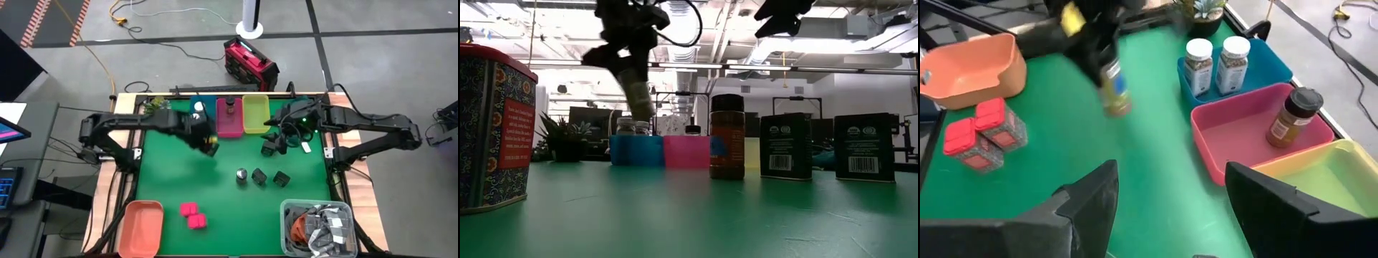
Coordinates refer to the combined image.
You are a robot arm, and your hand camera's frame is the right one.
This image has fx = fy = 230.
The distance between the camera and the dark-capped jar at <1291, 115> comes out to 342 millimetres.
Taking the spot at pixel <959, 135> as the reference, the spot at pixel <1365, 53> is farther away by 1369 millimetres.
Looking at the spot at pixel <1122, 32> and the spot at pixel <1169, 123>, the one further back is the spot at pixel <1122, 32>.
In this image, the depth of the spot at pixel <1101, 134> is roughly 460 millimetres.
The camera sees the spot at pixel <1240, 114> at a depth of 435 millimetres.
